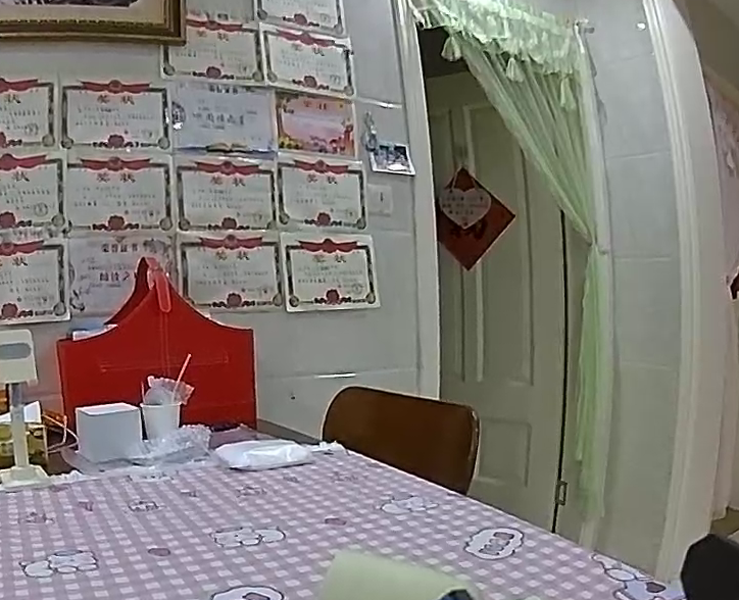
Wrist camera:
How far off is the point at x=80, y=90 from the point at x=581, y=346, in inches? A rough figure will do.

76in

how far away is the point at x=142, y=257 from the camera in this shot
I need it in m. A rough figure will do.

1.43m

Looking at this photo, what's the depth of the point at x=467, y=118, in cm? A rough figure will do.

265cm

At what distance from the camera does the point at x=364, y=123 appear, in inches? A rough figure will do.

70in

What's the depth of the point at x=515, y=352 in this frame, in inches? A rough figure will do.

101in

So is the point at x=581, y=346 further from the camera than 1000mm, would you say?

yes

